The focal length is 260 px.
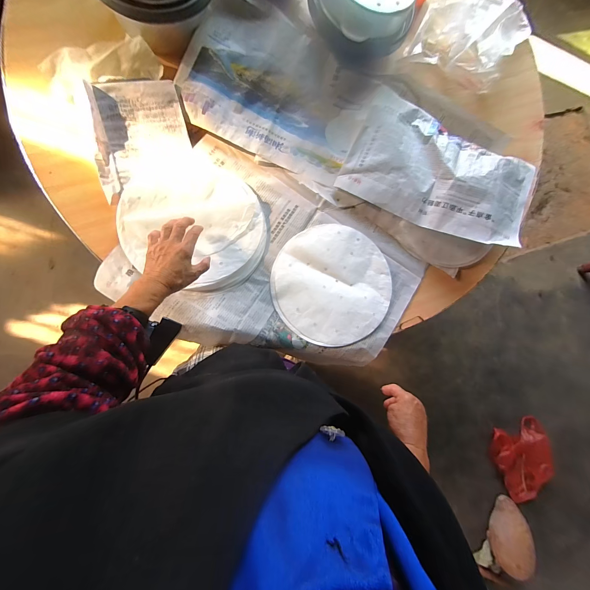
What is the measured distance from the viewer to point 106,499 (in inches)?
4.82

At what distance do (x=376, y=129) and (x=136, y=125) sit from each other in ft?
1.568

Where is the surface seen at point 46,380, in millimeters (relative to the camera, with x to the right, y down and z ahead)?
(-242, 83, 257)

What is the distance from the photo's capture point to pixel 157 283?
387mm

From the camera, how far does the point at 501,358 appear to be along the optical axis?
1396mm

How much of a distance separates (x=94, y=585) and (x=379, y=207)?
614mm

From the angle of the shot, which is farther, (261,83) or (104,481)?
(261,83)

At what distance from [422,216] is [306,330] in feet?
1.128

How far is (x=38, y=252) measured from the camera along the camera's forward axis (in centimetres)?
106.7

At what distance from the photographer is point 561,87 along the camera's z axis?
173.6cm

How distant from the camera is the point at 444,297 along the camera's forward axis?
1.932 ft

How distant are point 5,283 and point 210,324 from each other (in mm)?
1155

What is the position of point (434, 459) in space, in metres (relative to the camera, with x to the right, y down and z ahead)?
(0.673, 0.793, 1.273)

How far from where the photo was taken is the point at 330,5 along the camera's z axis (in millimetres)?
509

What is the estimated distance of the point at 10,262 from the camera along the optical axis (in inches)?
41.32

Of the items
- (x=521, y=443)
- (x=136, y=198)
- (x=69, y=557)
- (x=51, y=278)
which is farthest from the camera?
(x=521, y=443)

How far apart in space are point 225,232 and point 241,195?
0.277 ft

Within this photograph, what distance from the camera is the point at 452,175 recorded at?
0.536m

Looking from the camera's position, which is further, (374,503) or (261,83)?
(261,83)

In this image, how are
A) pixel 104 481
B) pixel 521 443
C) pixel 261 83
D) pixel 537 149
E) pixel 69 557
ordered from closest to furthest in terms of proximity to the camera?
pixel 69 557 → pixel 104 481 → pixel 261 83 → pixel 537 149 → pixel 521 443

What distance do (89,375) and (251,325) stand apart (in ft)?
0.844

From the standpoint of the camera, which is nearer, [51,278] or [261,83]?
[261,83]

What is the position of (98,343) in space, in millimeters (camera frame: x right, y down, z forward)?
(-229, 57, 307)
